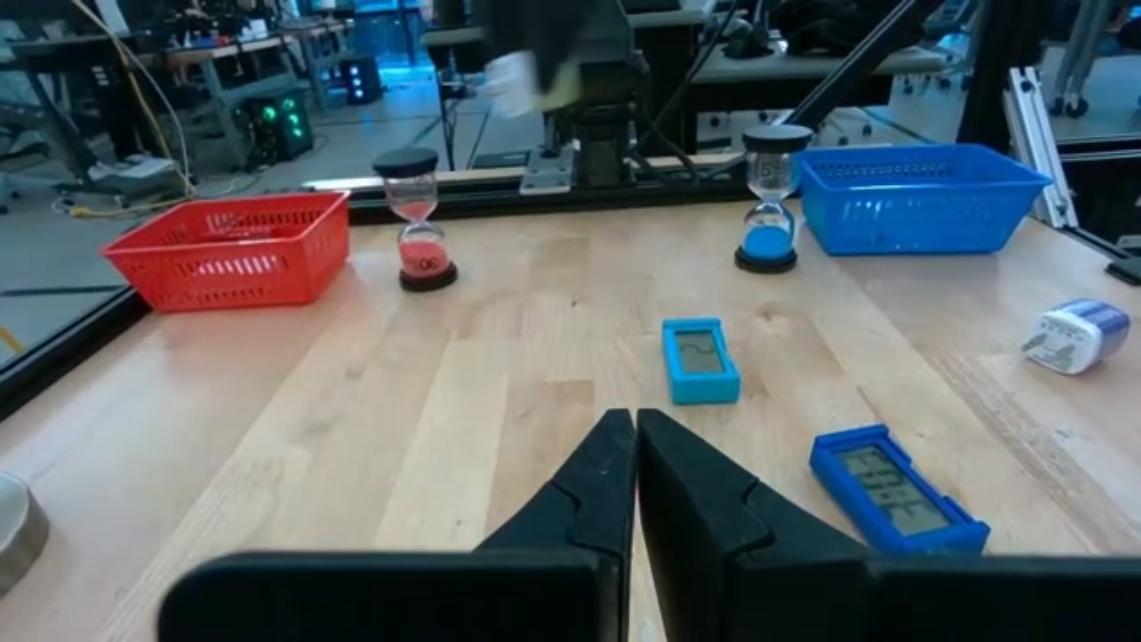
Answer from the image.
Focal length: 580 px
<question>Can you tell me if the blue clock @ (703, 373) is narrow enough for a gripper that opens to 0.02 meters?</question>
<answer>No.</answer>
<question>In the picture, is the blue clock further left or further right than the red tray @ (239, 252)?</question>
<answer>Right.</answer>
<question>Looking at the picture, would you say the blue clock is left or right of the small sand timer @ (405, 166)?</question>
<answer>Right.</answer>
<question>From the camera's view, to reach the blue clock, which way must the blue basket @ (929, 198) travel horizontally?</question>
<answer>Left.</answer>
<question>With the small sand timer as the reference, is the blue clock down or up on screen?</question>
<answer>Down.</answer>
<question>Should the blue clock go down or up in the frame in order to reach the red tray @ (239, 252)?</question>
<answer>Up.</answer>
